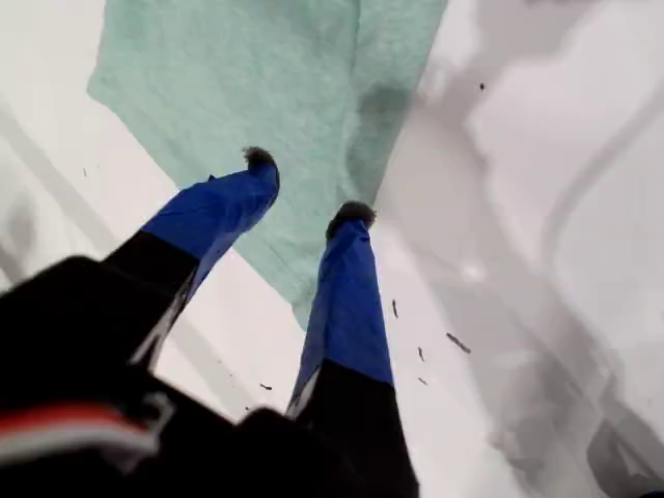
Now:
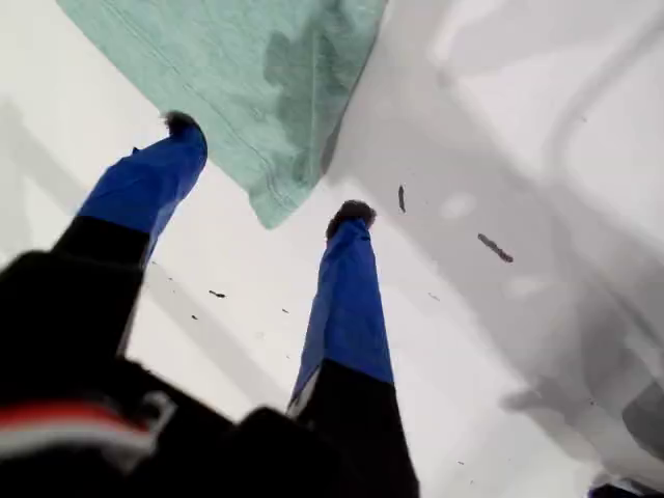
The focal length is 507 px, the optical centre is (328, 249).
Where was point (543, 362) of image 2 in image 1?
[499, 429]
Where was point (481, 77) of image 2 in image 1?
[441, 236]
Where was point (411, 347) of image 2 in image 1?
[408, 422]
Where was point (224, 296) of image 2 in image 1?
[271, 388]
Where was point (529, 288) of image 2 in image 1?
[483, 371]
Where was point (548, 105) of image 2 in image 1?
[479, 253]
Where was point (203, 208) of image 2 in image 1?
[263, 318]
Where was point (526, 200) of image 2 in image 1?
[474, 310]
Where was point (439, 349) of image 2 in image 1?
[428, 423]
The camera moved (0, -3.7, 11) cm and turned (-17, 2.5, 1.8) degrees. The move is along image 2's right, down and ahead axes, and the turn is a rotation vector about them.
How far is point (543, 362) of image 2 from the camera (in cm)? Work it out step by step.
Match in image 1: (499, 429)
Lens distortion: small
Without the rotation = (499, 429) rotated by (17, -2.5, -1.8) degrees = (469, 266)
Shift in y = 266 − 362 = -96 px
Pixels from centre = 266 − 249 = 17 px
Depth = (focal length × move down − pixels from centre × move ahead) ÷ shift = (507 × (-3.7) − 17 × 11) ÷ (-96) = (-1875.9 − 187) ÷ (-96) = -2062.9 ÷ (-96) = 21.5 cm
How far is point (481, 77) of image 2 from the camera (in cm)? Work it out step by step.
Match in image 1: (441, 236)
Lens distortion: small
Without the rotation = (441, 236) rotated by (17, -2.5, -1.8) degrees = (420, 77)
Shift in x = 420 − 481 = -61 px
Pixels from centre = 420 − 328 = 92 px
Depth = (focal length × move right − pixels from centre × move ahead) ÷ shift = (507 × 0 − 92 × 11) ÷ (-61) = (0 − 1012) ÷ (-61) = -1012 ÷ (-61) = 16.6 cm
